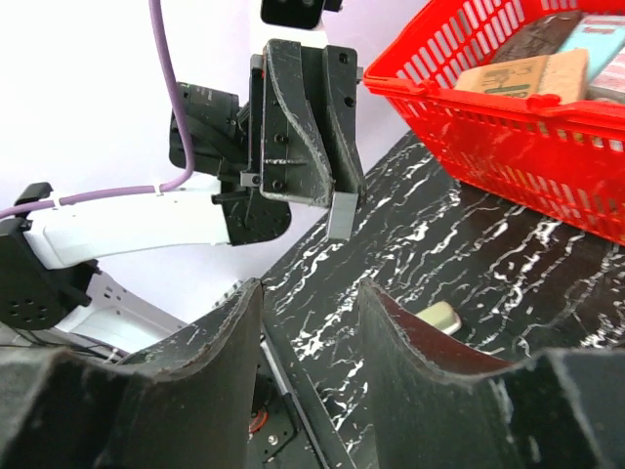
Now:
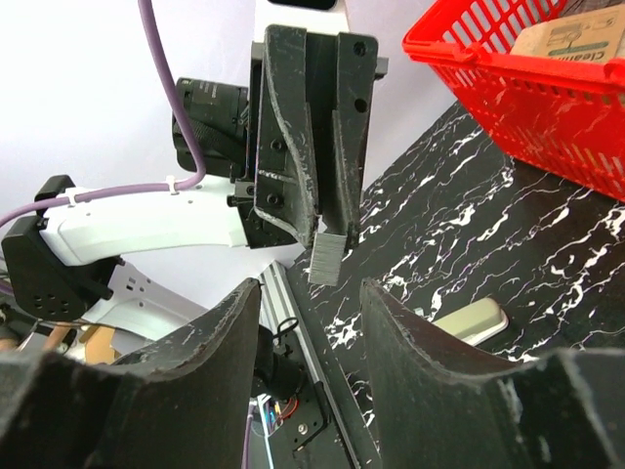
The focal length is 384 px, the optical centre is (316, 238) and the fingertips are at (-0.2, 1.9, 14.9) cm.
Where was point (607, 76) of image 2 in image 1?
[529, 107]
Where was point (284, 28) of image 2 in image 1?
[283, 42]
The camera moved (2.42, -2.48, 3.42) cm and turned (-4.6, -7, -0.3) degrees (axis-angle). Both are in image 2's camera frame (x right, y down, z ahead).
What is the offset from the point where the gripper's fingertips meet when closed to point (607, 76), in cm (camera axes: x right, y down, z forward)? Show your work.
Same point in image 1: (529, 107)
Lens distortion: small, but there's too little parallax to triangulate reliably
Depth by eye ~ 25.1 cm
Right of the camera ~ 19.3 cm
Down from the camera ~ -10.7 cm
Offset = (right, down, depth) - fingertips = (19.3, -10.7, 25.1) - (-0.2, 1.9, 14.9) = (19.5, -12.6, 10.2) cm
Is that point where the fingertips would close? no
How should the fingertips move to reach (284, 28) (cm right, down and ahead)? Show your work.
Same point in image 1: (283, 42)
Lens distortion: small
Without the rotation = (283, 42) rotated by (4.6, 7, 0.3) degrees = (331, 2)
Shift in x = 331 - 284 = 47 px
Pixels from centre = 331 - 316 = 15 px
Depth = (focal length * move right - pixels from centre * move ahead) / shift = (384 * 2.42 - 15 * 3.42) / 47 = (929.28 - 51.3) / 47 = 877.98 / 47 = 18.7 cm
Right of the camera = (x - centre x) * depth / focal length = (284 - 316) * 18.7 / 384 = -1.6 cm
Down from the camera = (y - centre y) * depth / focal length = (28 - 238) * 18.7 / 384 = -10.2 cm
Offset = (right, down, depth) - fingertips = (-1.6, -10.2, 18.7) - (-0.2, 1.9, 14.9) = (-1.4, -12.1, 3.8) cm
Is that point where the fingertips would close? no
